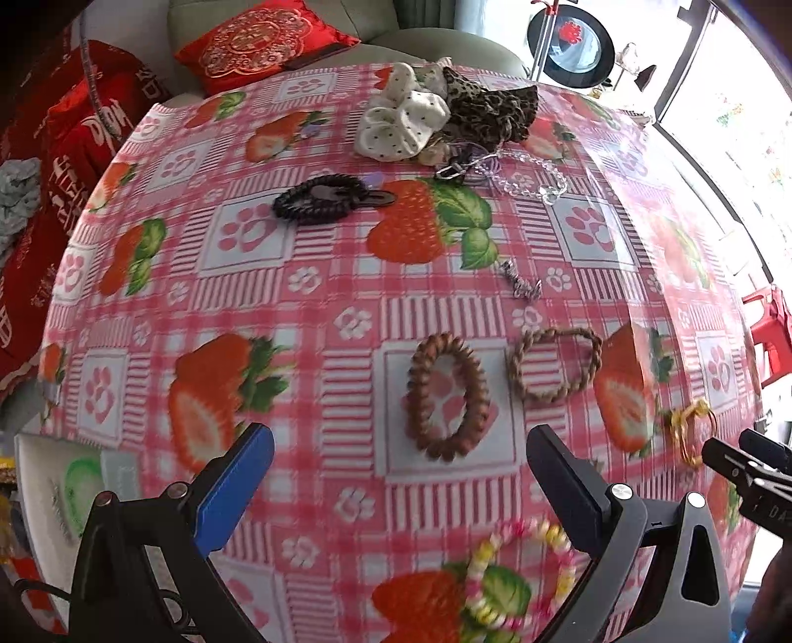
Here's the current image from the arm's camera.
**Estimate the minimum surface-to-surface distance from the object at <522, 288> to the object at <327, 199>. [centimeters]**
9.4 cm

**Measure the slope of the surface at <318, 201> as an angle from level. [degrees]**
7 deg

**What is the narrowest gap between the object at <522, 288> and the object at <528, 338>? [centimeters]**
1.9 cm

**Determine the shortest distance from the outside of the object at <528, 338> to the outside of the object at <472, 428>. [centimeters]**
1.8 cm

